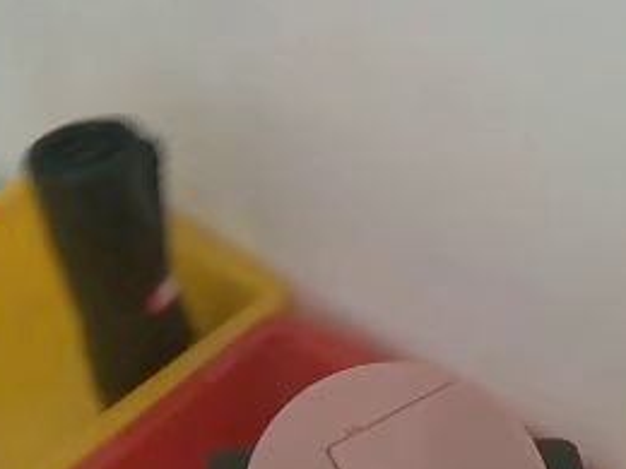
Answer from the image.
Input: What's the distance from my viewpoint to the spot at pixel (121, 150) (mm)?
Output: 360 mm.
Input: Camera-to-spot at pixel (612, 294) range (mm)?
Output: 314 mm.
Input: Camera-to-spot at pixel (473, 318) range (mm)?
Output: 369 mm.
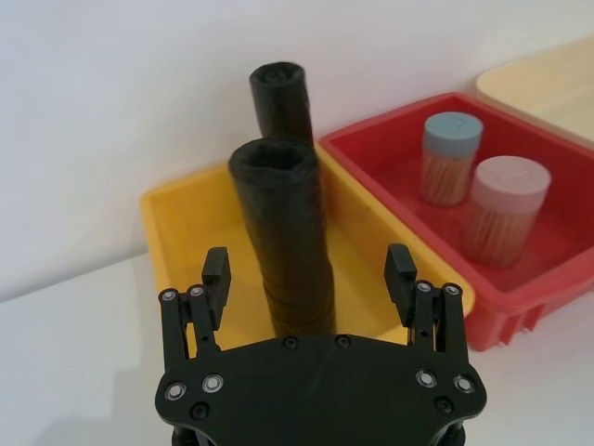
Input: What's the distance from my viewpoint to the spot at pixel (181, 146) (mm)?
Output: 359 mm.
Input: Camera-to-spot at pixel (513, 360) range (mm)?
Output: 263 mm.
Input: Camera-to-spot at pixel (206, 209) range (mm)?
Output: 389 mm.
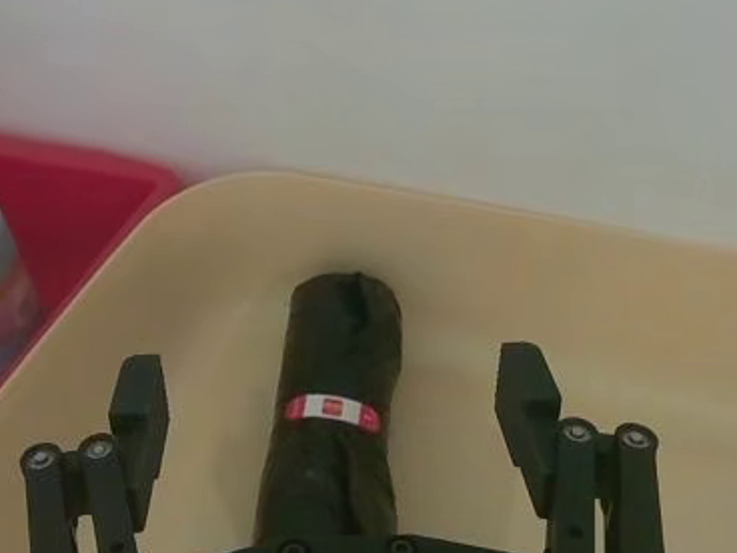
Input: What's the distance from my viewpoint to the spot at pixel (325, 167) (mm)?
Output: 346 mm.
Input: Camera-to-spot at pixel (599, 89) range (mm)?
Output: 279 mm.
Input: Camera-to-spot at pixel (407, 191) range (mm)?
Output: 326 mm.
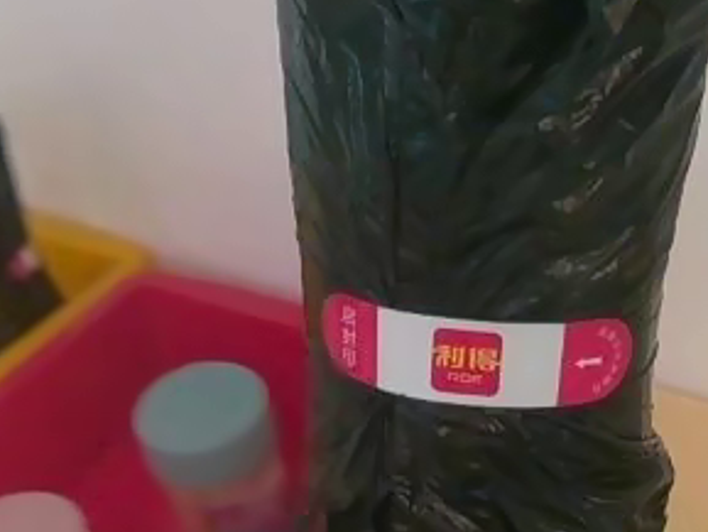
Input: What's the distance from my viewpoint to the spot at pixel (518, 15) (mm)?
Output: 90 mm.
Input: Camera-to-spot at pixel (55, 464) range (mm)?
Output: 435 mm.
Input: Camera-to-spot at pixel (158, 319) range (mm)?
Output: 467 mm.
